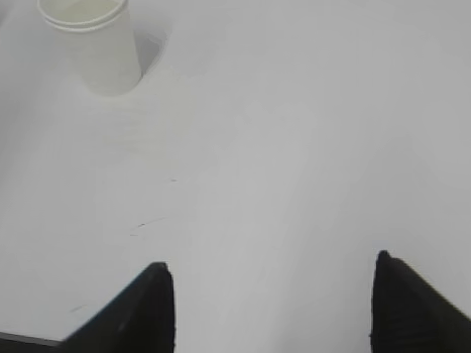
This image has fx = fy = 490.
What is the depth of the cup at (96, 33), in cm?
41.6
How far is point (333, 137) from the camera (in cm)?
44.4
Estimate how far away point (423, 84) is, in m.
0.477
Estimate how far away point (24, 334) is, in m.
0.351
